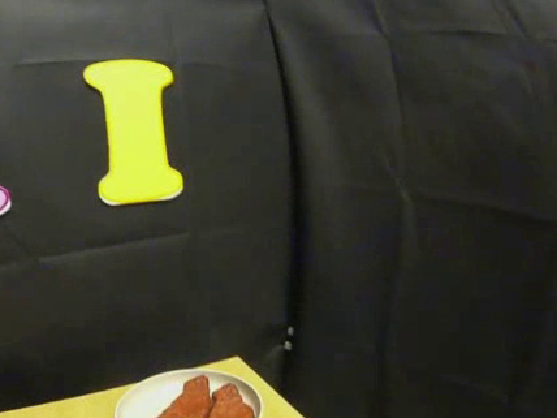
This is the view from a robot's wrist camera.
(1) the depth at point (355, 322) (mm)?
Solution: Estimated at 899 millimetres.
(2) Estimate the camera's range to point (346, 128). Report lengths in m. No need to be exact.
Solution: Roughly 0.91 metres from the viewpoint.
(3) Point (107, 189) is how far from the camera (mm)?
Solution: About 701 millimetres from the camera.
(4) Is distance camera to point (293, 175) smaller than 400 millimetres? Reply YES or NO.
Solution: NO
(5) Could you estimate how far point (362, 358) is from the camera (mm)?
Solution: The depth is 881 millimetres.
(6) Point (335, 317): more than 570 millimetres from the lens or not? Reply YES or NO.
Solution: YES
